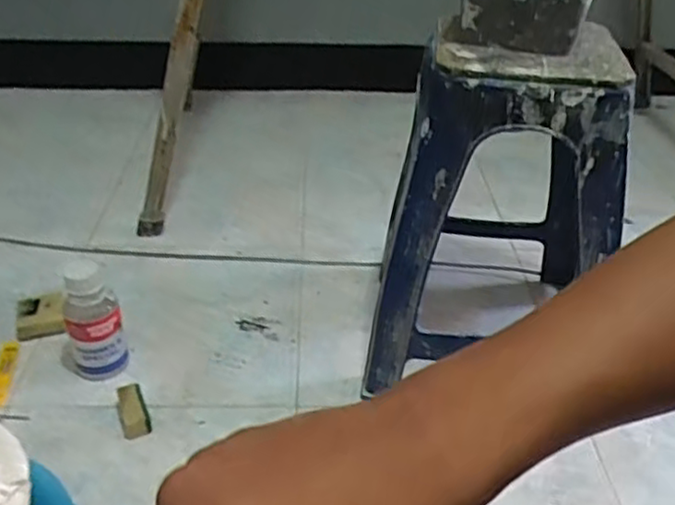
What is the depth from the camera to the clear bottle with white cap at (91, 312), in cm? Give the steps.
Edges: (81, 258), (104, 379)
Real size parallel to the image plane ≈ 17.2 cm
Size in pixels = √((104 − 81)² + (379 − 258)²) = 123 px
Focal length ≈ 700 px
Depth = focal length × real size ÷ size in pixels = 700 × 17.2 ÷ 123 = 97.9 cm
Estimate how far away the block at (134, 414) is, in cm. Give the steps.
Edges: (124, 385), (140, 437)
Real size parallel to the image plane ≈ 7.2 cm
Size in pixels = √((140 − 124)² + (437 − 385)²) = 54 px
Depth = focal length × real size ÷ size in pixels = 700 × 7.2 ÷ 54 = 93.3 cm
